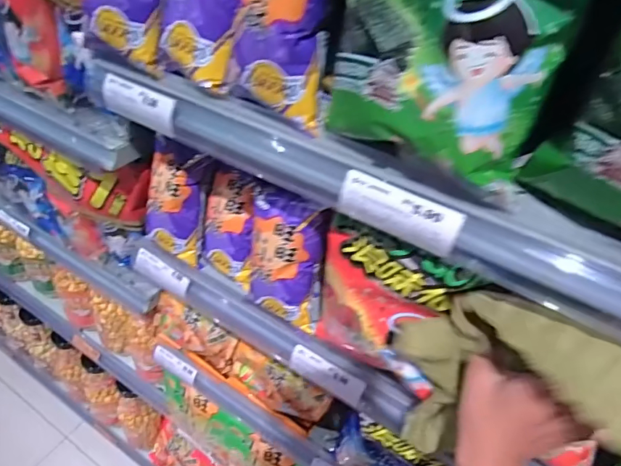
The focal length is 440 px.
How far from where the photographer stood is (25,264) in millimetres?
1021

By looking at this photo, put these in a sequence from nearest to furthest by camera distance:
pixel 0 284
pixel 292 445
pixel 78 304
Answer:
pixel 292 445, pixel 78 304, pixel 0 284

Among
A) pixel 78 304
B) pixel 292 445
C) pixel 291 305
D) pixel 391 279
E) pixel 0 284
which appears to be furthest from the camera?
pixel 0 284

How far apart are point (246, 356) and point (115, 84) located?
427mm

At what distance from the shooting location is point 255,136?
15.38 inches

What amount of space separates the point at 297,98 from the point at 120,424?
1095 millimetres

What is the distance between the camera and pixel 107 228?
0.649 m

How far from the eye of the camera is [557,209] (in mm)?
324

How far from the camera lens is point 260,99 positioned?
1.188ft

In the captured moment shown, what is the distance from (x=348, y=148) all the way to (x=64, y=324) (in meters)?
0.950

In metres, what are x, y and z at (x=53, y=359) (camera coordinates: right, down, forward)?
(-0.720, 0.354, 1.180)

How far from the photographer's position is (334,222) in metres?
0.421

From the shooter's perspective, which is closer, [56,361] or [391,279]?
[391,279]

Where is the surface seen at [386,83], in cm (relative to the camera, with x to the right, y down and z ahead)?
(4.9, -9.6, 29.5)

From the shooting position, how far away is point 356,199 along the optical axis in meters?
0.342

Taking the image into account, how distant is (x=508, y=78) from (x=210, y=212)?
36.8 cm

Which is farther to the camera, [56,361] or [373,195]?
[56,361]

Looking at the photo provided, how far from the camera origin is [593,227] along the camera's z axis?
308mm

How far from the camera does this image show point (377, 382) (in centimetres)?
48.2

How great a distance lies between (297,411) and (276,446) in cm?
10.2

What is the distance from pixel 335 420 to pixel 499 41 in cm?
61.5

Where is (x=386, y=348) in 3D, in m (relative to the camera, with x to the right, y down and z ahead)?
(0.070, 0.107, 0.409)

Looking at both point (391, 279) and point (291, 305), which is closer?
point (391, 279)
